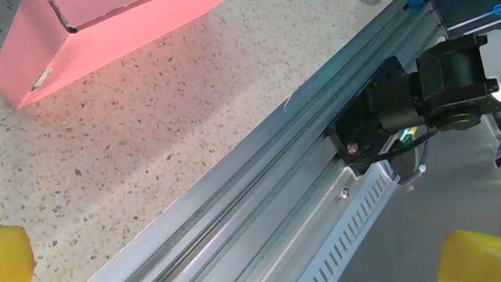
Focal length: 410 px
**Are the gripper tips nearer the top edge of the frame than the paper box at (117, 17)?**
no

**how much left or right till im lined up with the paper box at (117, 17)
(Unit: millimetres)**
56 left

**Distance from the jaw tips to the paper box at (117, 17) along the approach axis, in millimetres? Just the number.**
122

